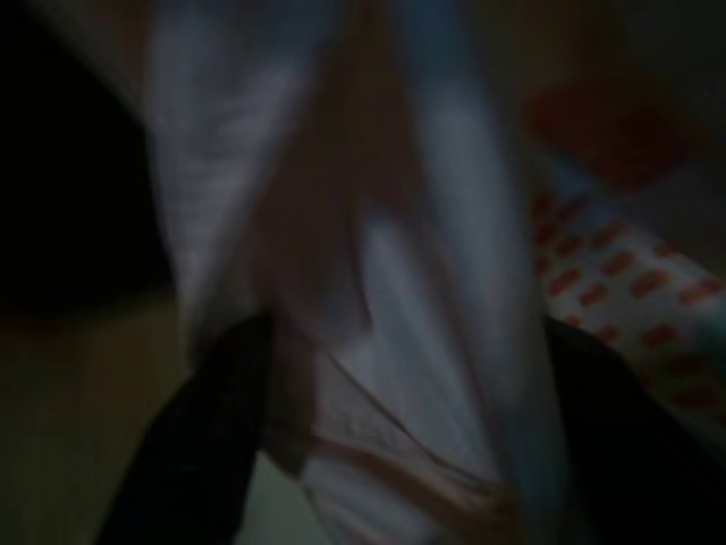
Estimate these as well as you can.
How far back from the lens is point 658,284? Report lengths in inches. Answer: I'd say 3.8 inches.
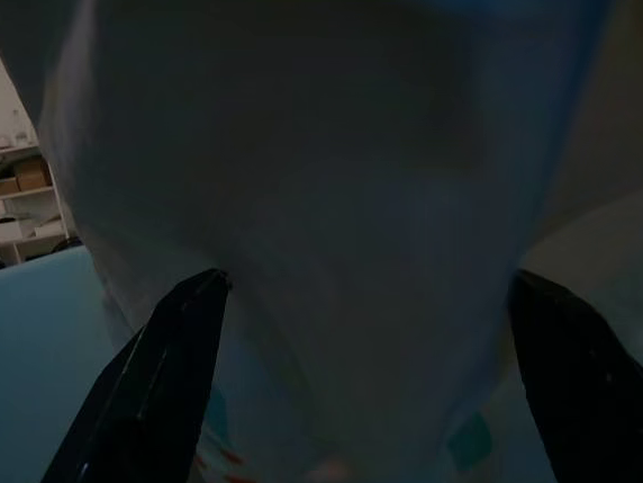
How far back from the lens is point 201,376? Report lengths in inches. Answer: I'd say 3.6 inches.
